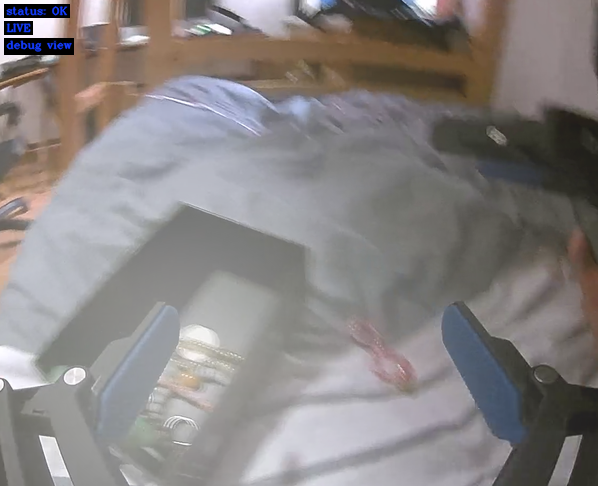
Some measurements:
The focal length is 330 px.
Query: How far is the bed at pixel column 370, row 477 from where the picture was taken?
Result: about 14.9 centimetres
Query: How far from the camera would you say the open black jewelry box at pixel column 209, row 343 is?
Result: about 23.2 centimetres
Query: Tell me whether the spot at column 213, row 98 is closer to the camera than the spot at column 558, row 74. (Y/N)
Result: Y
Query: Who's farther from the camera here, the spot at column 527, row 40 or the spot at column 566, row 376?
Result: the spot at column 527, row 40
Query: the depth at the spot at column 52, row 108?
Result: about 135.8 centimetres
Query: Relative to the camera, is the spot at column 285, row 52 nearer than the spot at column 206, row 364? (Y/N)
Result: N
